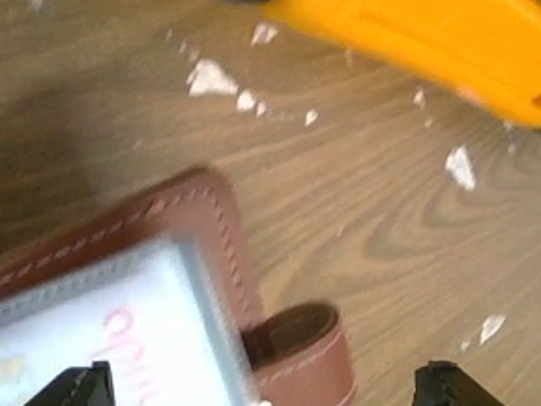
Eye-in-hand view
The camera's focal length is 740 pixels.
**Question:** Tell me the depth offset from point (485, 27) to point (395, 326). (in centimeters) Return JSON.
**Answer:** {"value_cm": 7.2}

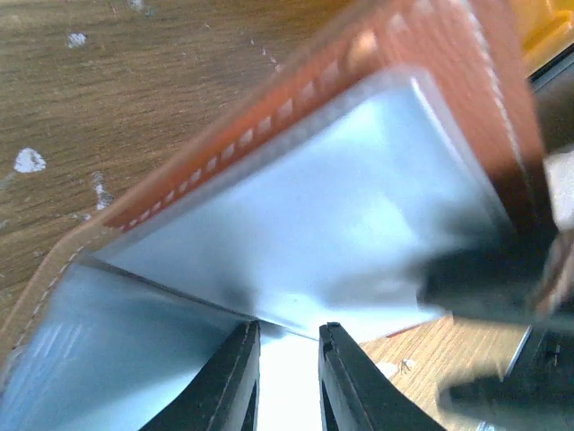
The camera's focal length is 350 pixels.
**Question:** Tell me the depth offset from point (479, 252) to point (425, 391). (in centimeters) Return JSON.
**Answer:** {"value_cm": 10.8}

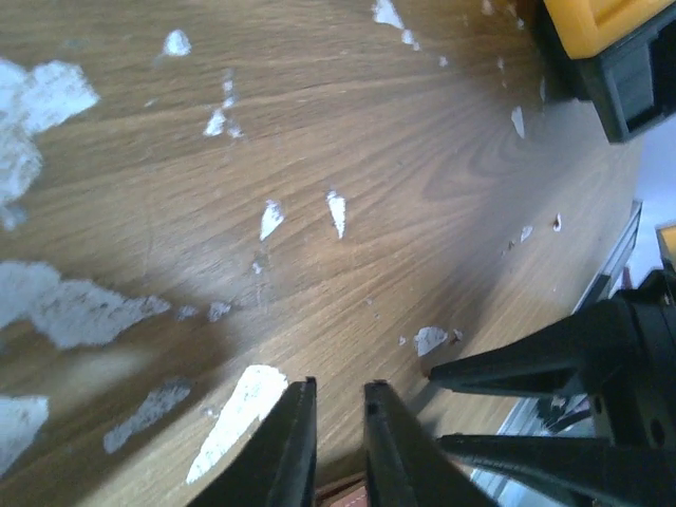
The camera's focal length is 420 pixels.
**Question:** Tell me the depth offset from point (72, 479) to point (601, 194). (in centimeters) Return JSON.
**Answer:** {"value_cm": 31.0}

